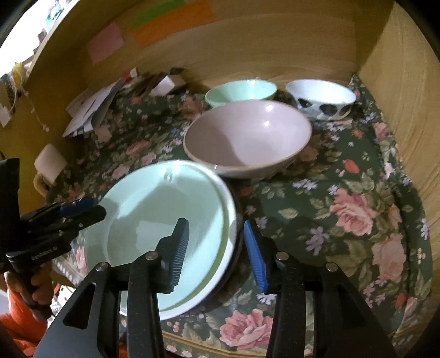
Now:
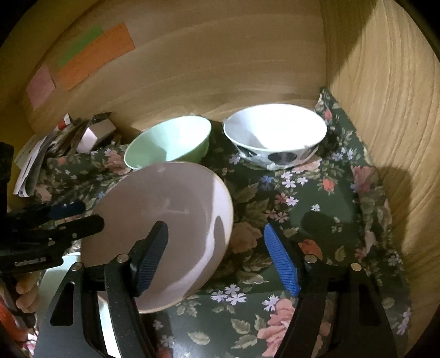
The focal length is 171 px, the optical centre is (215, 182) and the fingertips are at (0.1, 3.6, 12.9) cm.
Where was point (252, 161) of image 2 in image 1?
[307, 111]
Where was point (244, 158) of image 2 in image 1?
[301, 109]
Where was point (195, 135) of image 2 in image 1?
[263, 92]
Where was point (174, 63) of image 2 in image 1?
[247, 38]
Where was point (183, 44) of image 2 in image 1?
[255, 25]
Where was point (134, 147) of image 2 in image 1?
[211, 95]
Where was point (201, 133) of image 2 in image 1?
[269, 90]
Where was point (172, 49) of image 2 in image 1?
[246, 27]
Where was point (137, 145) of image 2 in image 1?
[213, 94]
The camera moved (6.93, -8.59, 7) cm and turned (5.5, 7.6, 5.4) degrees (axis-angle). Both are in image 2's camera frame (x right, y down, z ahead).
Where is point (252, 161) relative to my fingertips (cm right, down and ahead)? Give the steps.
Match in image 1: (307, 111)
Lens distortion: too large to triangulate
Depth by eye: about 21.3 cm
Right of the camera = (x - centre x) * depth / focal length = (252 - 215) * 21.3 / 171 = 4.6 cm
Down from the camera = (y - centre y) * depth / focal length = (161 - 182) * 21.3 / 171 = -2.6 cm
Offset = (right, down, depth) - fingertips = (4.6, -2.6, 21.3) - (0.1, 3.6, 12.9) = (4.5, -6.2, 8.4) cm
Would the fingertips close on that exact spot? no
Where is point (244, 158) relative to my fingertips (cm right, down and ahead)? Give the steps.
Match in image 1: (301, 109)
Lens distortion: too large to triangulate
Depth by eye: about 22.8 cm
Right of the camera = (x - centre x) * depth / focal length = (244 - 215) * 22.8 / 171 = 3.9 cm
Down from the camera = (y - centre y) * depth / focal length = (158 - 182) * 22.8 / 171 = -3.2 cm
Offset = (right, down, depth) - fingertips = (3.9, -3.2, 22.8) - (0.1, 3.6, 12.9) = (3.8, -6.8, 9.9) cm
Would the fingertips close on that exact spot? no
